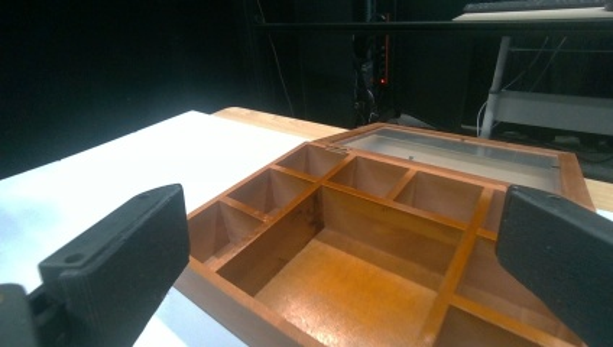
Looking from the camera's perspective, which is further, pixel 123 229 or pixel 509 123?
pixel 509 123

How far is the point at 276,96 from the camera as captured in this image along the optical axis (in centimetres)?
166.3

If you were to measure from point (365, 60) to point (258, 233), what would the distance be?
6.409 ft

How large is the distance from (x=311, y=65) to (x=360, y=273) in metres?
1.538

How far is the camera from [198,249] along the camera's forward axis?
264mm

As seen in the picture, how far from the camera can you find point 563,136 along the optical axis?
5.636ft

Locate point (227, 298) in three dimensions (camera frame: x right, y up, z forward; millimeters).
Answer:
(-46, -74, 185)

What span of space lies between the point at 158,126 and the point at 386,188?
471mm

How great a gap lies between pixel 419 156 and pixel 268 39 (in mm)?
1342

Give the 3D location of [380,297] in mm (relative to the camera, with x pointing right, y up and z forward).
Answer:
(56, -90, 231)

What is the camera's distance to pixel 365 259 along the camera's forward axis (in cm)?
26.3

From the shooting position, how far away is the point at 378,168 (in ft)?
1.015

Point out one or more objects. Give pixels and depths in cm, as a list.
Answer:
- box (376,246): 27.0 cm

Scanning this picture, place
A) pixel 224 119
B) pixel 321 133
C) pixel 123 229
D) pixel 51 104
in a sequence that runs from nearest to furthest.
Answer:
pixel 123 229
pixel 321 133
pixel 224 119
pixel 51 104

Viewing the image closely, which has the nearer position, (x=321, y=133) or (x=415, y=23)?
(x=321, y=133)

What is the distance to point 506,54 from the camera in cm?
134.0

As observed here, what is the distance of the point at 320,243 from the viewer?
0.285m

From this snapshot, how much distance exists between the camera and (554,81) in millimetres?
1565
